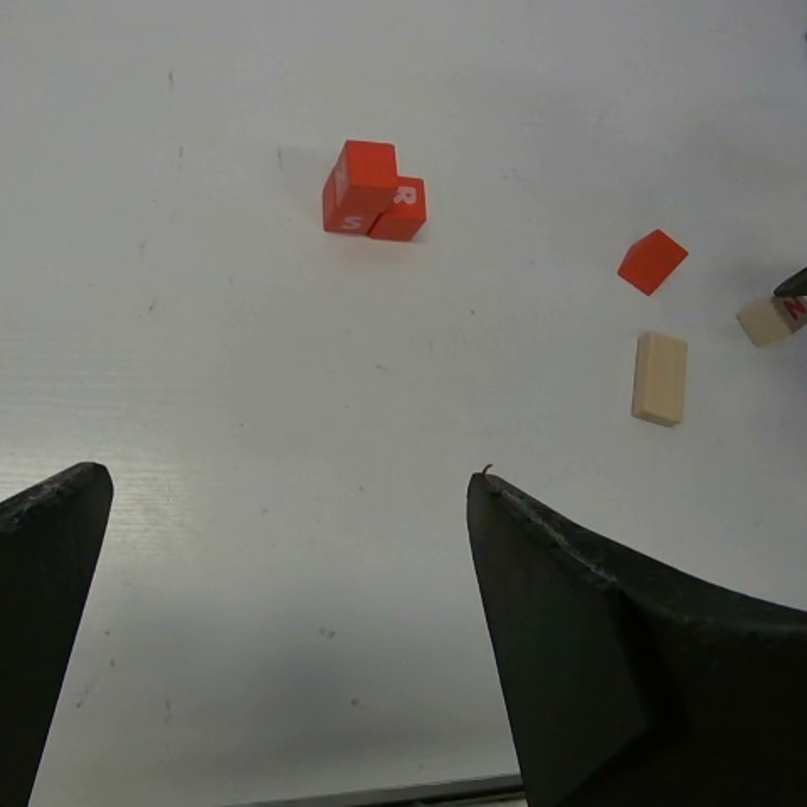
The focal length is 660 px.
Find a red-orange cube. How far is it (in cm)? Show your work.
Position in the image: (402, 219)
Endpoints: (389, 240), (422, 181)
Apparent size = √((422 - 389)² + (240 - 181)²) = 68 px
Actual size ≈ 4.1 cm
Depth = focal length × actual size / apparent size = 660 × 4.1 / 68 = 39.8 cm
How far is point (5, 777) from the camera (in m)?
0.103
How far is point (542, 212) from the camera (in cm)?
46.5
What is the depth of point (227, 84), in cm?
43.1
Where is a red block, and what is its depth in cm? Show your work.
Position in the image: (649, 261)
Endpoints: (634, 246), (667, 275)
Apparent size = √((667 - 634)² + (275 - 246)²) = 44 px
Actual size ≈ 3.2 cm
Depth = focal length × actual size / apparent size = 660 × 3.2 / 44 = 48.0 cm
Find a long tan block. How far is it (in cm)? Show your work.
Position in the image: (659, 353)
Endpoints: (657, 422), (662, 334)
Apparent size = √((662 - 657)² + (422 - 334)²) = 88 px
Actual size ≈ 6.2 cm
Depth = focal length × actual size / apparent size = 660 × 6.2 / 88 = 46.5 cm
